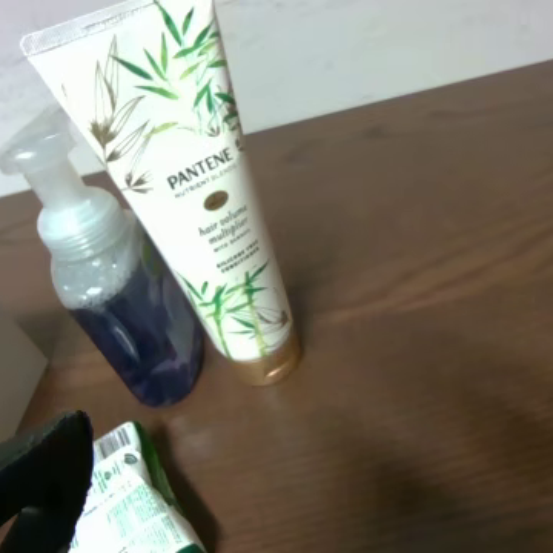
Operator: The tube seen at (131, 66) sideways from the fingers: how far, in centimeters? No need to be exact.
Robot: Left 8 centimeters
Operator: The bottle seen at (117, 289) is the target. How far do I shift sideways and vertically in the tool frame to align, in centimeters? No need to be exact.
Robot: Left 11 centimeters, down 4 centimeters
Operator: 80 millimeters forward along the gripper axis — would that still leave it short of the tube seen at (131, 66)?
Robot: Yes
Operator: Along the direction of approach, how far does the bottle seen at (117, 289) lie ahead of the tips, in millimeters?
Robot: 156 millimeters
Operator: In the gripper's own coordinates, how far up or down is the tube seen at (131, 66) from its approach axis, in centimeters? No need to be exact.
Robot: Up 6 centimeters
